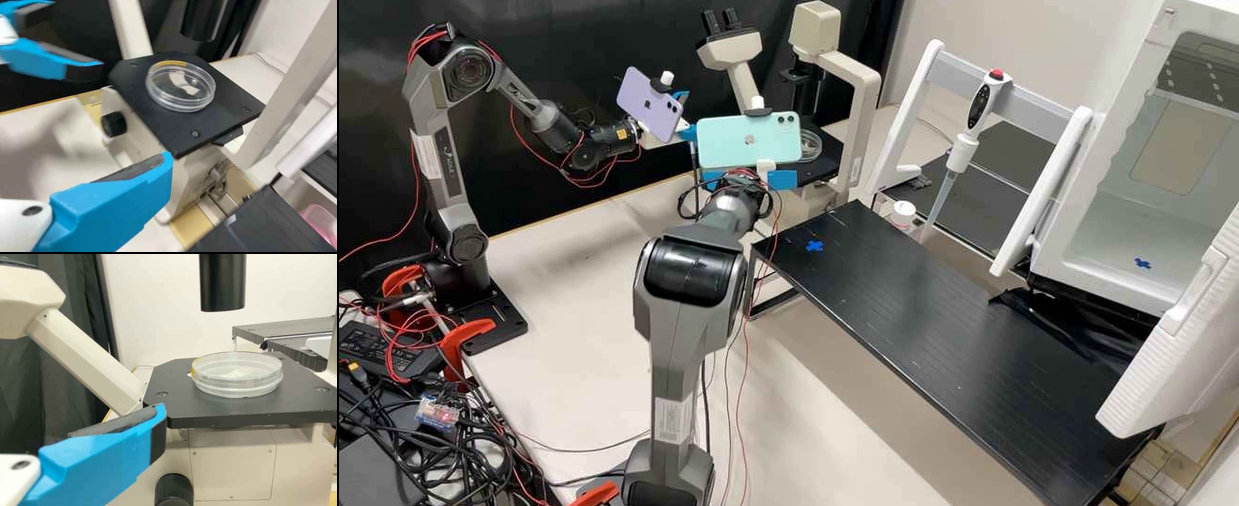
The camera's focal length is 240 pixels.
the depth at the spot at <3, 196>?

about 32.4 cm

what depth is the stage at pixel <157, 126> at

about 25.1 cm

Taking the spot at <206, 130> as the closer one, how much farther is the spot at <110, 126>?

about 5.7 cm

